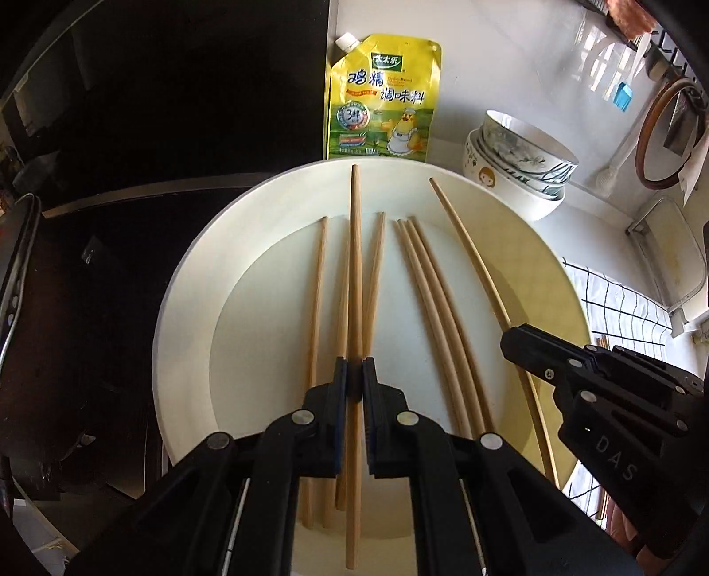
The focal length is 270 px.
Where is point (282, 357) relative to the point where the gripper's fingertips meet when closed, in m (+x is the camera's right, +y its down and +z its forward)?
(-0.048, 0.006, 0.045)

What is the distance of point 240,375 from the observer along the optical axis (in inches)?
6.57

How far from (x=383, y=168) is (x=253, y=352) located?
17.1 centimetres

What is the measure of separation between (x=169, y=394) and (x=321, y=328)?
0.360 feet

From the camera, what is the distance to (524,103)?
234 millimetres

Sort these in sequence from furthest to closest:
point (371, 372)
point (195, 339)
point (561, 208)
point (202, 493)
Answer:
point (561, 208) → point (195, 339) → point (371, 372) → point (202, 493)

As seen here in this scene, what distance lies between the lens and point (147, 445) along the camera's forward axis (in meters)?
0.144

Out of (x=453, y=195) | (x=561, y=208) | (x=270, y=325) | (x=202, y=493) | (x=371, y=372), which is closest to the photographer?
(x=202, y=493)

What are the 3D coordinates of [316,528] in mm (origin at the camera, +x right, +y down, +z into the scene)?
(-24, 144, 123)

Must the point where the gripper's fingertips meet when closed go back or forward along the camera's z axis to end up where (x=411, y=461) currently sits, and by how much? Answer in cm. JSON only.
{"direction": "back", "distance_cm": 6.7}

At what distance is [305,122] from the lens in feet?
0.729

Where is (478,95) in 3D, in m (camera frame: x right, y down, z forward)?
(0.153, -0.249, 0.241)

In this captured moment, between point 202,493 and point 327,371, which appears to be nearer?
point 202,493

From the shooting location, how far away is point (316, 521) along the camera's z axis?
126 mm

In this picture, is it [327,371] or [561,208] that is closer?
[327,371]

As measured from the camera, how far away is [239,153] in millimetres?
247

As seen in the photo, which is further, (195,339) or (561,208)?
(561,208)

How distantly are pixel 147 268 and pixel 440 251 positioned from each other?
286 millimetres

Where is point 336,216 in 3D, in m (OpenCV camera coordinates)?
(-0.016, -0.070, 0.231)

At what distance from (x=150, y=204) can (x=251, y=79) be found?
0.203m

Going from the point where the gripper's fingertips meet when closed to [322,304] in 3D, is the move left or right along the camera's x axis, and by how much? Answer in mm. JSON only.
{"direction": "left", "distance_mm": 22}

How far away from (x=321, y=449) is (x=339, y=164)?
0.189m

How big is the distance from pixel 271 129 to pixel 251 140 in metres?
0.026

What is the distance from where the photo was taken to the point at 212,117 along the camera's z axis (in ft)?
0.666

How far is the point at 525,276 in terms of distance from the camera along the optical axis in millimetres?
204

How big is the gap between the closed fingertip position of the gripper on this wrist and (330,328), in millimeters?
60

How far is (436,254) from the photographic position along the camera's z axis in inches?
8.88
